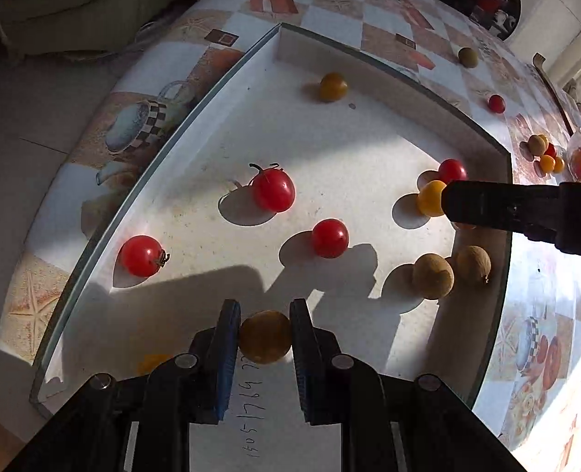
What's the camera's distance to the yellow-brown fruit seen at column 265, row 337?
Roughly 11.0 centimetres.
closer to camera: pixel column 91, row 58 or pixel column 296, row 230?
Pixel column 296, row 230.
What distance is pixel column 482, row 157 from the camera at?
Roughly 19.5 centimetres.
Looking at this photo, is pixel column 270, row 253 or pixel column 151, row 53 farther from where the picture was taken?
Pixel column 151, row 53.
Do you think pixel column 208, row 357 or the white tray seen at column 189, row 122 is closer to the camera?
Pixel column 208, row 357.
